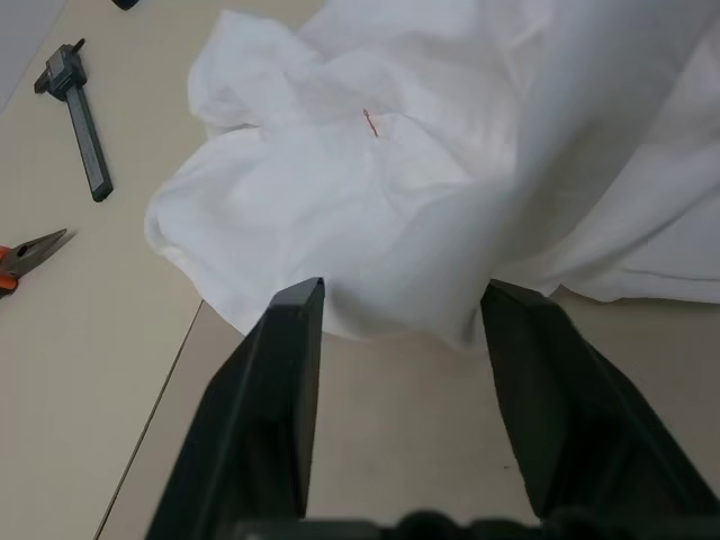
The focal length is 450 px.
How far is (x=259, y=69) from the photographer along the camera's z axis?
0.203m

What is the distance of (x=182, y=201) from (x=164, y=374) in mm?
90

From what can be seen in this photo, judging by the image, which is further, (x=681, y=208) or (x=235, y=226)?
(x=235, y=226)

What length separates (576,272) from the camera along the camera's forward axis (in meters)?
0.140

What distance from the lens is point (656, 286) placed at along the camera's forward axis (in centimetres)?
13.6

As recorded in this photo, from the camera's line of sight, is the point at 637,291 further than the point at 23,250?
No

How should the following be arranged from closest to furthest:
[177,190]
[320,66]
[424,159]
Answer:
[424,159] → [320,66] → [177,190]

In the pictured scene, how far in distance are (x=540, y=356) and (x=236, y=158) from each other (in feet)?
0.607

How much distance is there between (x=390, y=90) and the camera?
156 mm

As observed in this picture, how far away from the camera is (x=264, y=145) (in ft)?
0.675

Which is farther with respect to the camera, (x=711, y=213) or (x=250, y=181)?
(x=250, y=181)

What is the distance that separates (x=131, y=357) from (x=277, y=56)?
17.8 centimetres

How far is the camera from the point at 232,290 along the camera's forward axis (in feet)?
0.634

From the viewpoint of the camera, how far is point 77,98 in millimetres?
395

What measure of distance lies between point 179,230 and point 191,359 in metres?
0.067

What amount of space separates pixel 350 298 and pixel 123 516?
0.184 m

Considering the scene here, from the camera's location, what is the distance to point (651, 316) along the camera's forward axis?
0.446 ft

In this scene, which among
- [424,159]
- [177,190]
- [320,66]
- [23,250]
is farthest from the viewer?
[23,250]

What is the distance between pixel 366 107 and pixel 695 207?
0.114 m

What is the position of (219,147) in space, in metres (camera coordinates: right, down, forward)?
(-0.072, -0.064, 0.229)

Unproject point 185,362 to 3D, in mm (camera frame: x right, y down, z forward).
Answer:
(-89, 48, 227)

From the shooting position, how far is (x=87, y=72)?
422mm

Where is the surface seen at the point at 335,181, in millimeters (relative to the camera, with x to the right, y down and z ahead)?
(-8, -32, 159)
